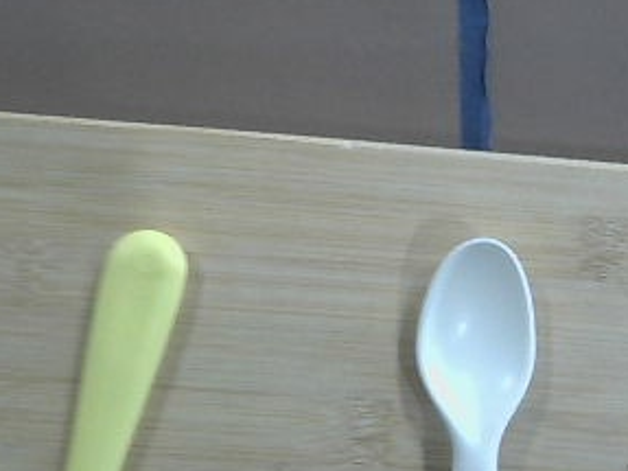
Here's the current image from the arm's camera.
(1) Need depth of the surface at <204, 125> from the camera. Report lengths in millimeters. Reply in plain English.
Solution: The estimated depth of the surface at <204, 125> from the camera is 306 mm.
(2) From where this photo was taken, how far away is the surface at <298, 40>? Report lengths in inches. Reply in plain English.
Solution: Seen from the camera, the surface at <298, 40> lies at a depth of 12.0 in.
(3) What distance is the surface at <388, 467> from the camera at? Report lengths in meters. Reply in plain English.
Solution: The camera sees the surface at <388, 467> at a depth of 0.295 m.
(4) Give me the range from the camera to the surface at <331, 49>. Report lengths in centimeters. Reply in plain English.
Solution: The camera is separated from the surface at <331, 49> by 30.7 cm.
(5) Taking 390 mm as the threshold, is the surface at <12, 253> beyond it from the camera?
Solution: no
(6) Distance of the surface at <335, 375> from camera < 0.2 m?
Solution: no
